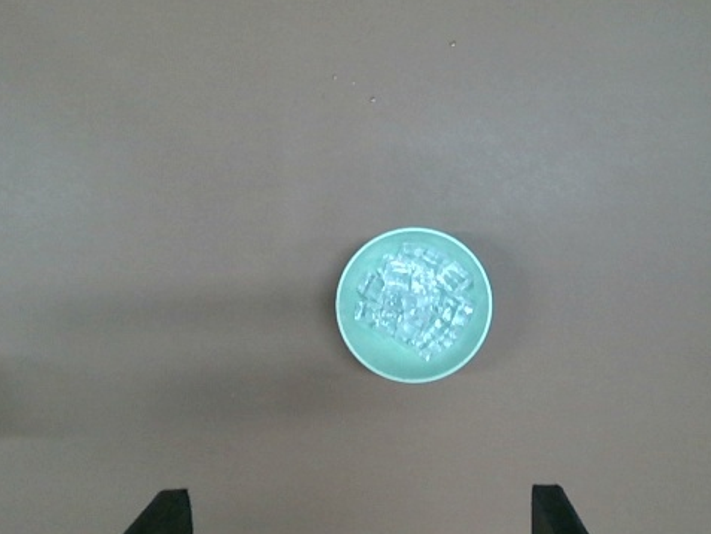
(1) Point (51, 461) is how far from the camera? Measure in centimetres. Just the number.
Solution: 58.9
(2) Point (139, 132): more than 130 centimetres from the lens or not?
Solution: No
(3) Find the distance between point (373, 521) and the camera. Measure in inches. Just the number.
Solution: 22.3
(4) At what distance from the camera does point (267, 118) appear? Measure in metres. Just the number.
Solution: 0.544
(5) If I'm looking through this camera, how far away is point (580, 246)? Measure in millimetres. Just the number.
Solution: 528
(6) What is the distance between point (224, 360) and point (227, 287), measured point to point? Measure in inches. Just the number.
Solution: 2.8
